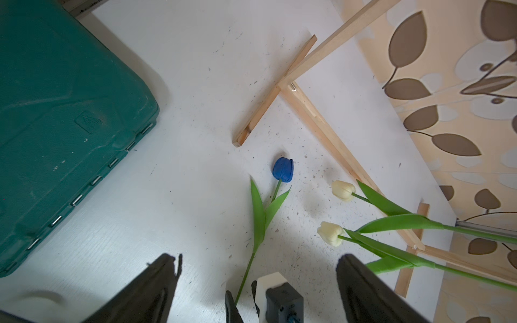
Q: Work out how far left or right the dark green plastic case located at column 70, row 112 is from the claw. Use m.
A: left: 0.184 meters
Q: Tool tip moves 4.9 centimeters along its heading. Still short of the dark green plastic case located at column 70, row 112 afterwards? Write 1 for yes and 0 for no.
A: 1
